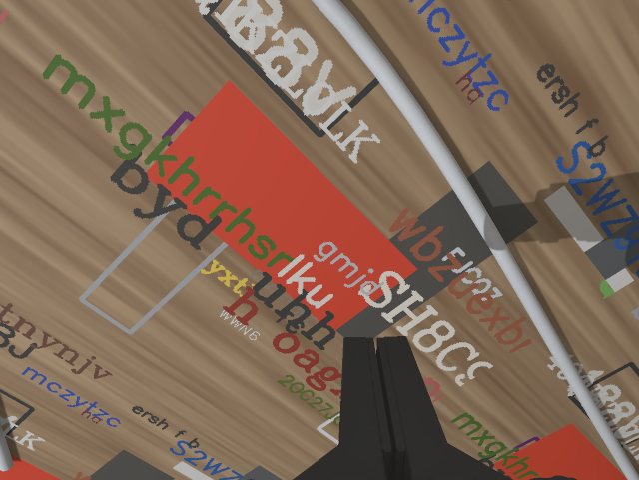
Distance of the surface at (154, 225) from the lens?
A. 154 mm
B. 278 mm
A
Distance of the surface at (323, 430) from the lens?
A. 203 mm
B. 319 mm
A
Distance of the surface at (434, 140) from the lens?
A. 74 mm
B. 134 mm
B
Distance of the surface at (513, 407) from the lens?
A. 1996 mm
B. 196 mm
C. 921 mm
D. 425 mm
B
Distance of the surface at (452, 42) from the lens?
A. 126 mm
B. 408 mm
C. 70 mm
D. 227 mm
A
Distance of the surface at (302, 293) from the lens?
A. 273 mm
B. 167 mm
B
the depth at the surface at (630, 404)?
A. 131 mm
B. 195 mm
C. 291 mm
B
